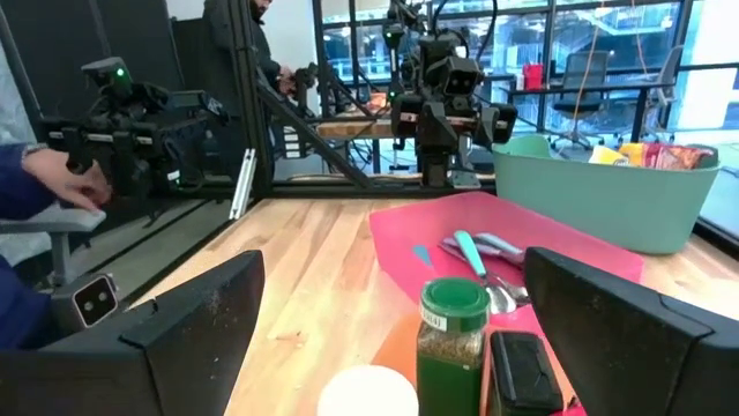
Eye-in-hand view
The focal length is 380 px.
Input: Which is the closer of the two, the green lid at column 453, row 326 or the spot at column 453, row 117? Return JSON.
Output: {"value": "green lid at column 453, row 326"}
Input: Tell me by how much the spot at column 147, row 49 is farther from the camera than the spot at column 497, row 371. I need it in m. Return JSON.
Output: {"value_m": 2.960}
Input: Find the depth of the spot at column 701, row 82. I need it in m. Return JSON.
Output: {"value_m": 3.569}
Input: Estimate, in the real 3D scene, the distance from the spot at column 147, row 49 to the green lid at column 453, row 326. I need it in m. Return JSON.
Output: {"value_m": 3.810}
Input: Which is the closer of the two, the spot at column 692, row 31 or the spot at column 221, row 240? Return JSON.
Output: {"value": "spot at column 221, row 240"}
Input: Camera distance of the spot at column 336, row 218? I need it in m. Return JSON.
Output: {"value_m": 0.674}
